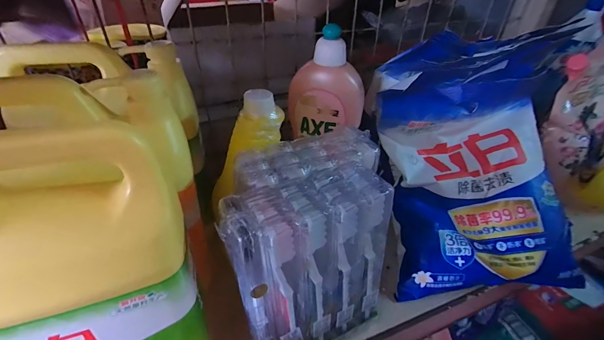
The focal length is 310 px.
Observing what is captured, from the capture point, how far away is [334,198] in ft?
0.756

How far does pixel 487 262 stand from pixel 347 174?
0.240 meters

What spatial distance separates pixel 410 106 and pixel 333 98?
10.7 centimetres

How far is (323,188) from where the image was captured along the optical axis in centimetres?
24.2

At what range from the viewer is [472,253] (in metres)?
0.363

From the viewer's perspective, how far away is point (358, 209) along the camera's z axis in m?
0.232

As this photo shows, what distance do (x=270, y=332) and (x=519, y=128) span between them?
43.5cm

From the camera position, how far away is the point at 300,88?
1.178 feet

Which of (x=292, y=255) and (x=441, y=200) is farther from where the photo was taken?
(x=441, y=200)

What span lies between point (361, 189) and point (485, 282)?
0.847 feet

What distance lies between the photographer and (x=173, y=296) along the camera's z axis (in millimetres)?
211

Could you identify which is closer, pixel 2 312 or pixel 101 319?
pixel 2 312

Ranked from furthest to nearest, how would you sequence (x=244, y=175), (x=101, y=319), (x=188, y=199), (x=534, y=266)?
(x=534, y=266)
(x=188, y=199)
(x=244, y=175)
(x=101, y=319)

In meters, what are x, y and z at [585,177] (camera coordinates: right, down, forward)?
(0.505, 0.014, 0.543)

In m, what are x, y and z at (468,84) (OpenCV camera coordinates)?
(0.212, -0.109, 0.388)

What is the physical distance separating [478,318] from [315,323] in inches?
22.34

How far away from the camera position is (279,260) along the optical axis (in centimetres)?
22.3

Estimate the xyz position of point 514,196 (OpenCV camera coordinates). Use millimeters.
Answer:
(277, 34, 399)

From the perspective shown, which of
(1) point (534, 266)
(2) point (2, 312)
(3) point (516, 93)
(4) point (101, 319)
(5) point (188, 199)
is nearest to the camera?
(2) point (2, 312)

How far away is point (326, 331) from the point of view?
30.8 cm

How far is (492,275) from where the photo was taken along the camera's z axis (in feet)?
1.218

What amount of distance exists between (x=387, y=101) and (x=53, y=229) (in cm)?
35.4

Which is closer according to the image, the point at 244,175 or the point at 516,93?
the point at 244,175
